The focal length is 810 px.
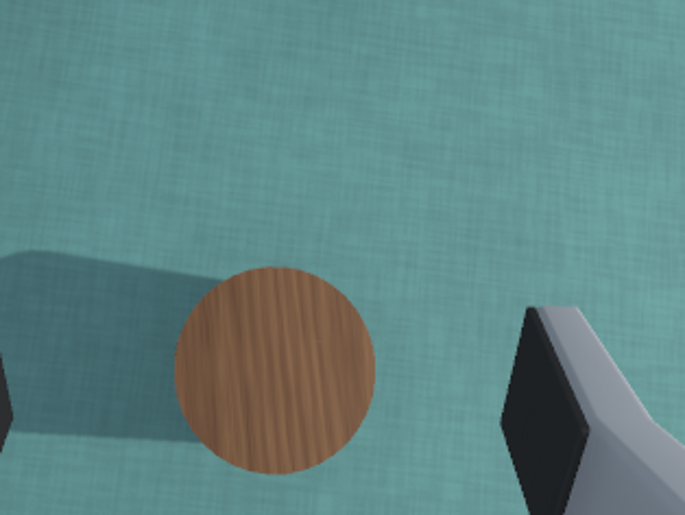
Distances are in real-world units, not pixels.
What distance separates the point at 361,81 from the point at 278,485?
134 mm

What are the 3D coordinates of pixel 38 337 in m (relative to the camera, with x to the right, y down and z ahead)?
(-0.094, 0.025, 0.244)

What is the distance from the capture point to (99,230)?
252 millimetres

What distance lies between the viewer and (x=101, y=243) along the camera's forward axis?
251 mm

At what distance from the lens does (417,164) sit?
27.6cm

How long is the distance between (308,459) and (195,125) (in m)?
0.119

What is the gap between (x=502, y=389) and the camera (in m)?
0.273

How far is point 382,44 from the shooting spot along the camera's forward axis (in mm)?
278

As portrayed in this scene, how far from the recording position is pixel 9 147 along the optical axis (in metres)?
0.249

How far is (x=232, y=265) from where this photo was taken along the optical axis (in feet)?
0.850

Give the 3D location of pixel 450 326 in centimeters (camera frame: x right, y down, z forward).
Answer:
(3.5, 2.2, 27.2)

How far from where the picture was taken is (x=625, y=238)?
288 mm
